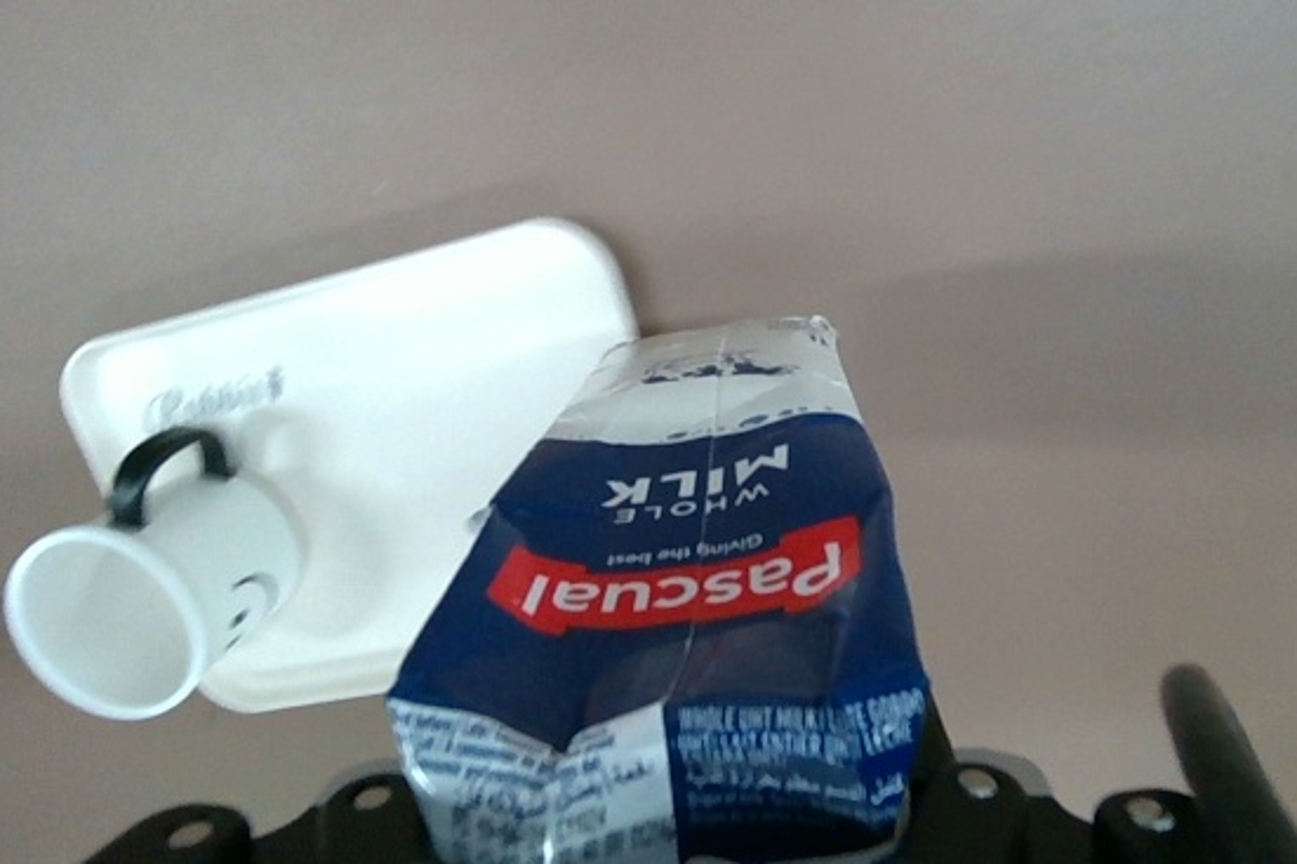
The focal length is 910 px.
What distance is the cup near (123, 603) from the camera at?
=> Maybe 18.0 inches.
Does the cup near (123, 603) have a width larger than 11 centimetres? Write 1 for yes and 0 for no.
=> 0
